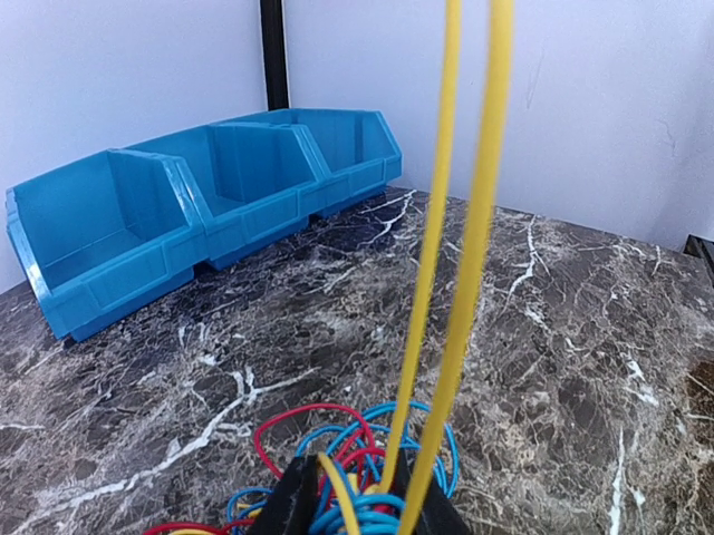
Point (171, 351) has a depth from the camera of 25.6 cm.
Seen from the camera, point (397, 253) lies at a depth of 37.0 cm.
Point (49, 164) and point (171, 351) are 34.5 cm apart.
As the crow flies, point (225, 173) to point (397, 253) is 28.9 cm.
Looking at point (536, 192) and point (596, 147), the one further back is point (536, 192).
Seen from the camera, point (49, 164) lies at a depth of 37.7 cm.
